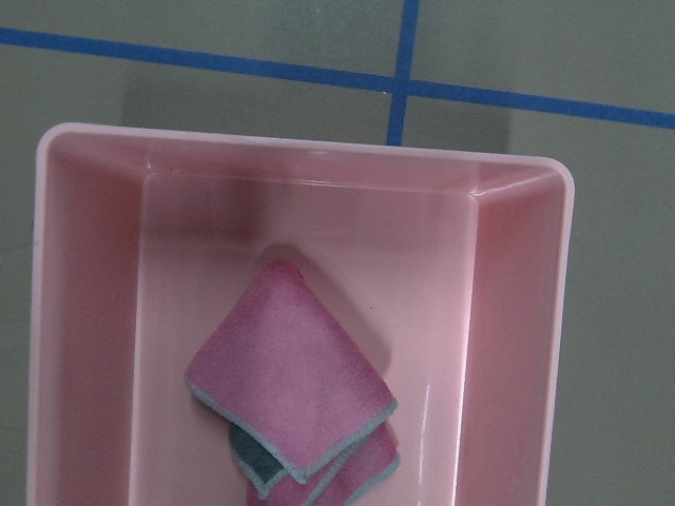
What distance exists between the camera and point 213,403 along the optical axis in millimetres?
296

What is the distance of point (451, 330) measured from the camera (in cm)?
33.0

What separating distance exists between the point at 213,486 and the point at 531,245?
25.8 cm

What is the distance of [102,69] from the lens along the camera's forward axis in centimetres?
31.6

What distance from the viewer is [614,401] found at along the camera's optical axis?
341mm

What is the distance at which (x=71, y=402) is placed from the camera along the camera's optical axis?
25.1 cm

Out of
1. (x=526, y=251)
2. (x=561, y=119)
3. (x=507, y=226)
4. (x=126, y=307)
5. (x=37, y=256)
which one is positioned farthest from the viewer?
(x=561, y=119)

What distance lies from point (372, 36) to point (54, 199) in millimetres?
215

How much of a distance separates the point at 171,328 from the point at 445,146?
0.22 m

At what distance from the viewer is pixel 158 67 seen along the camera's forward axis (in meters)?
0.32

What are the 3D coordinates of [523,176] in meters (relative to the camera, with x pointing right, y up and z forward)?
(0.095, 0.038, 0.250)

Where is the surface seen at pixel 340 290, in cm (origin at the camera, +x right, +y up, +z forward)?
(0.1, -2.6, 32.6)

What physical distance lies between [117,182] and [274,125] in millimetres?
104

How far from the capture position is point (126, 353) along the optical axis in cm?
31.1

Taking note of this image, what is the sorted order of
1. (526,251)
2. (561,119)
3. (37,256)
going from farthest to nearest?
(561,119) > (526,251) > (37,256)

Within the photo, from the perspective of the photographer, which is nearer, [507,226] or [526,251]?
[526,251]

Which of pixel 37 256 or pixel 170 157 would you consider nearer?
pixel 37 256

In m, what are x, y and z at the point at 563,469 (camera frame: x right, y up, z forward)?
(0.158, -0.154, 0.342)

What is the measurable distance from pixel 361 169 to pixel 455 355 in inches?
5.82

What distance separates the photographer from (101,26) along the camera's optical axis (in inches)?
12.36

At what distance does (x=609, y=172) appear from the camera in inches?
13.03

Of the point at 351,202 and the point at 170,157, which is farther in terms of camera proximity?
the point at 351,202

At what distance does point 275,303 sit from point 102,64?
0.629ft
